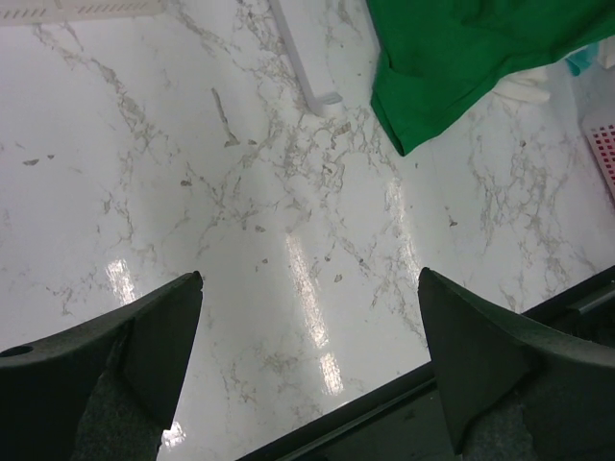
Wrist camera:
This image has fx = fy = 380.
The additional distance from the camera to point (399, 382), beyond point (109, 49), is 11 cm.
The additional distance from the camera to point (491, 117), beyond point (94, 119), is 17 cm.
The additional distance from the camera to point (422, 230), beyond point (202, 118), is 9 cm.
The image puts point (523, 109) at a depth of 53 cm.
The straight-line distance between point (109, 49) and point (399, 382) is 47 cm.
